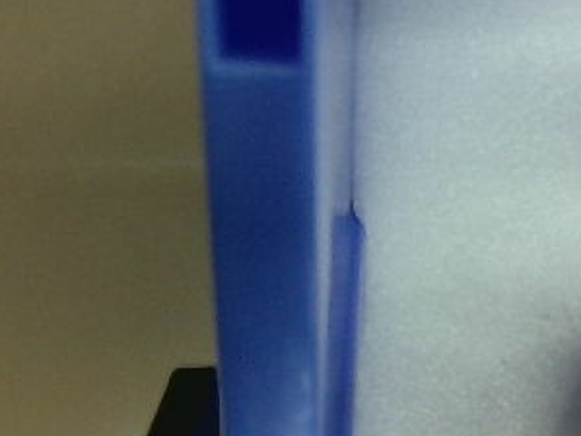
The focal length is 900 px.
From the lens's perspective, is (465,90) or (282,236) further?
(465,90)

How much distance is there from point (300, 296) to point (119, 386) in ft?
0.615

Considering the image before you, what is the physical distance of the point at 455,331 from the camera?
0.732 ft

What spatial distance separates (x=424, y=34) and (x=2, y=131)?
0.387ft

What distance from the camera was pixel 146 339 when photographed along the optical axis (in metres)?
0.266

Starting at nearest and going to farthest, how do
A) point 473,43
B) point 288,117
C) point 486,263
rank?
point 288,117 → point 473,43 → point 486,263

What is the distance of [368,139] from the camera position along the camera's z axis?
0.663ft

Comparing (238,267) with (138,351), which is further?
(138,351)

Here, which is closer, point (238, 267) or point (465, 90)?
point (238, 267)

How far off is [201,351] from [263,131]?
0.183 m

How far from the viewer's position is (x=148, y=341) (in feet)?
0.873

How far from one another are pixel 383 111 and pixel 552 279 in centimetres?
5.8

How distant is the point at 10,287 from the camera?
263mm

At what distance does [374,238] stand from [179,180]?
60 millimetres

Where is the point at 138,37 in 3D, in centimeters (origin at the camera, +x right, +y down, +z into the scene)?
(-3.8, -4.6, 22.6)

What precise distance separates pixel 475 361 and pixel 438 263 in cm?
2.9

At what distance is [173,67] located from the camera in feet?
0.752

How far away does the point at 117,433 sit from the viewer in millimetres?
282

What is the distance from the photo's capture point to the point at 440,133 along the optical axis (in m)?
0.200

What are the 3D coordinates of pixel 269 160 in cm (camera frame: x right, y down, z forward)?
(-0.2, -0.6, 9.1)

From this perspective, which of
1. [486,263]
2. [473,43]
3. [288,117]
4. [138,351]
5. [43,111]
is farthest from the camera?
[138,351]

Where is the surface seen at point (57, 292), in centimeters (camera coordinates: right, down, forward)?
(-6.6, 2.1, 26.2)

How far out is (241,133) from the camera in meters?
0.090
